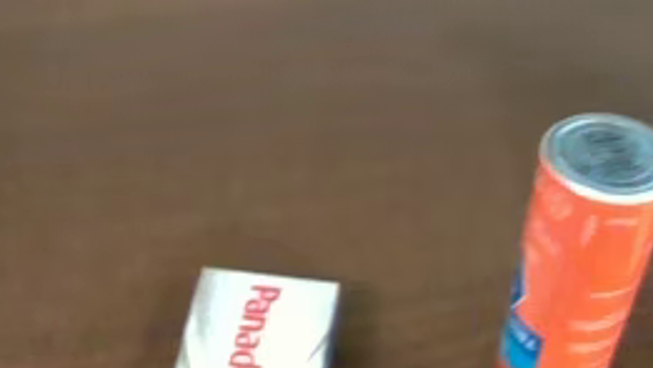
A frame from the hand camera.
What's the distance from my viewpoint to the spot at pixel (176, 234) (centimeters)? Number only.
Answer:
35.0
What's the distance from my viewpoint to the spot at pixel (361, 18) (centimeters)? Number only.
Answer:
47.5
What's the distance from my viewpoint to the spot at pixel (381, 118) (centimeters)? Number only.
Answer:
40.6
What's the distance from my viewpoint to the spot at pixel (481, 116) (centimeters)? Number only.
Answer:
40.4
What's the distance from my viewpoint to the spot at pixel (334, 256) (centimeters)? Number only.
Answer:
33.9
